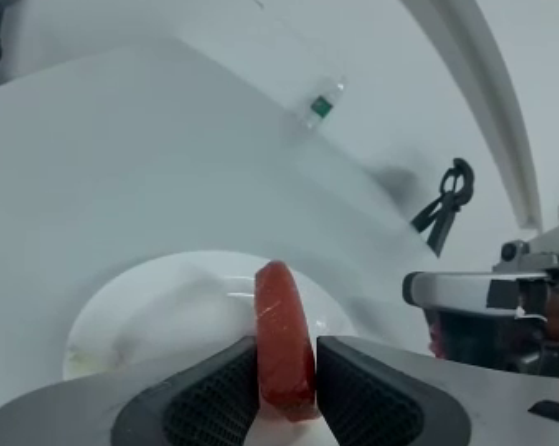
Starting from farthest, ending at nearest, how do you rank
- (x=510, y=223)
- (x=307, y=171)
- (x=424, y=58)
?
(x=510, y=223), (x=424, y=58), (x=307, y=171)

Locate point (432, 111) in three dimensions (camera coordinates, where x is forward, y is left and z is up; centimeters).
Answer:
(90.1, -64.8, 47.4)

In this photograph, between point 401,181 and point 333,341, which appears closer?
point 333,341

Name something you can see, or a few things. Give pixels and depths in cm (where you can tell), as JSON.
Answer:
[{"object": "white plate", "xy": [137, 316], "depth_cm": 9.5}, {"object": "water bottle", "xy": [319, 106]}]

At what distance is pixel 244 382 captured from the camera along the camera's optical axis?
0.092m

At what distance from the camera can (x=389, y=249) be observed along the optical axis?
0.433 m

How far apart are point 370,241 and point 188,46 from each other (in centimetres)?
73.0

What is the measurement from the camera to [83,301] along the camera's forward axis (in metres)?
0.090

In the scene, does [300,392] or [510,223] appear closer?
[300,392]

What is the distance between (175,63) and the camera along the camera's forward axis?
1.364 feet

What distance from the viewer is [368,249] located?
14.22 inches

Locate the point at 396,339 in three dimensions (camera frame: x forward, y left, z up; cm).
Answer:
(22.9, -12.0, -12.1)

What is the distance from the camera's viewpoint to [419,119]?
3.029 ft

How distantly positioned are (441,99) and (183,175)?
1.118 metres

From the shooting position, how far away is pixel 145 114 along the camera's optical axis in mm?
227

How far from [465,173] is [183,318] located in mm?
1028

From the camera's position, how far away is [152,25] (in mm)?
585

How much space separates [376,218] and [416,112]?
2.205 feet
